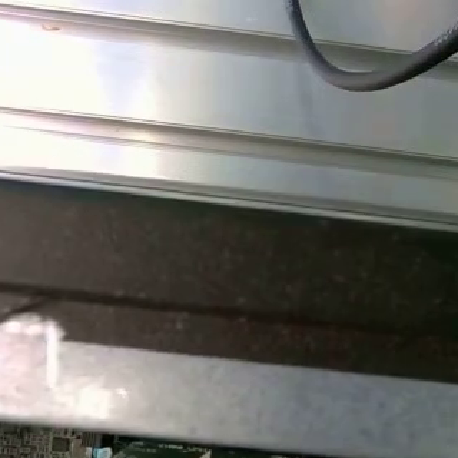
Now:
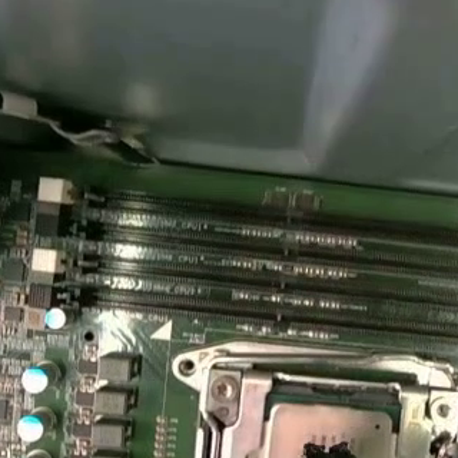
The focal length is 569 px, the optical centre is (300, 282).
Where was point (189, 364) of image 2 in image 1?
out of view
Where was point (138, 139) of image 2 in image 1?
hidden
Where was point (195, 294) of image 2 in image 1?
hidden
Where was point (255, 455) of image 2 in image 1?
out of view
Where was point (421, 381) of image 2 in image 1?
out of view
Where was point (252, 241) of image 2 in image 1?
hidden
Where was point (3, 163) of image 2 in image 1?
hidden
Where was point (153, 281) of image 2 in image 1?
hidden
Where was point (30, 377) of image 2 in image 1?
out of view
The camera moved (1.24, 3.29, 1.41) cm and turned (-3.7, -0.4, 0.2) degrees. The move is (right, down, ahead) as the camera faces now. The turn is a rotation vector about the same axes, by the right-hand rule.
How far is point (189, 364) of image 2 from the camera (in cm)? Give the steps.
Same point in image 1: out of view, so can't triangulate
Depth by eye ≈ 18.5 cm
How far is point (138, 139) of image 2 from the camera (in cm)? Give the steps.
Same point in image 1: hidden, so can't triangulate
Depth by eye ≈ 17.2 cm
